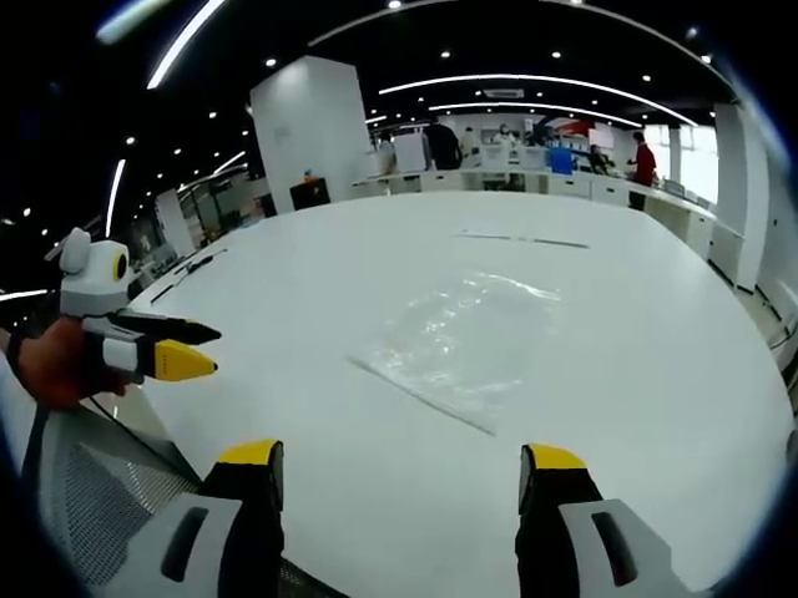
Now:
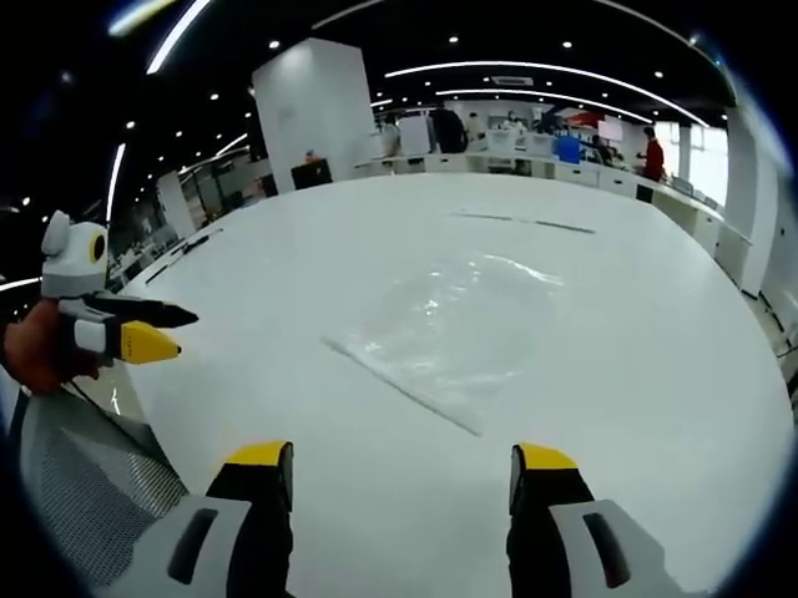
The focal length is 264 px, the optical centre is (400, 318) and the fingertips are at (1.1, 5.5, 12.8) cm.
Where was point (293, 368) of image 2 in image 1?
[320, 383]
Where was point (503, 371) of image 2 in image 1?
[510, 380]
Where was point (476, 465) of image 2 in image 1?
[491, 464]
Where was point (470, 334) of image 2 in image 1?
[478, 348]
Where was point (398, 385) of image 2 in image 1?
[421, 397]
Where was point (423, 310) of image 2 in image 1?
[432, 327]
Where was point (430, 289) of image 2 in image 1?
[438, 307]
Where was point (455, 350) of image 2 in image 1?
[465, 362]
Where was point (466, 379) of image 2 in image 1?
[479, 387]
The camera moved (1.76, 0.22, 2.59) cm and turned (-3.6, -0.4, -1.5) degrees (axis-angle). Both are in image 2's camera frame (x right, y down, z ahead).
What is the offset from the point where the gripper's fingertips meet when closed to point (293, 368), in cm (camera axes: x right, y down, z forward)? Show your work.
In image 1: (320, 383)
Lens distortion: small
With the camera's turn undone = (320, 383) rotated by (3.6, 0.4, 1.5) degrees = (322, 363)
Disparity in x = 322 - 293 = 29 px
Pixels from centre = 322 - 400 = -78 px
Depth = (focal length * move right - pixels from centre * move ahead) / disparity = (264 * 1.76 - (-78) * 2.59) / 29 = (464.64 - (-202.02)) / 29 = 666.66 / 29 = 23.0 cm
Right of the camera ≈ -10.1 cm
Down from the camera ≈ 4.7 cm
From the fingertips = (right, down, depth) - fingertips = (-10.1, 4.7, 23.0) - (1.1, 5.5, 12.8) = (-11.2, -0.8, 10.2) cm
Between the fingers? no
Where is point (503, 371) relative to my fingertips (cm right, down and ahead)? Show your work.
In image 1: (510, 380)
Lens distortion: small
With the camera's turn undone = (510, 380) rotated by (3.6, 0.4, 1.5) degrees = (509, 366)
Disparity in x = 509 - 503 = 6 px, too small to triangulate
Estimated depth ≈ 19.0 cm
Right of the camera ≈ 7.9 cm
Down from the camera ≈ 4.2 cm
From the fingertips = (right, down, depth) - fingertips = (7.9, 4.2, 19.0) - (1.1, 5.5, 12.8) = (6.8, -1.3, 6.2) cm
Between the fingers? no
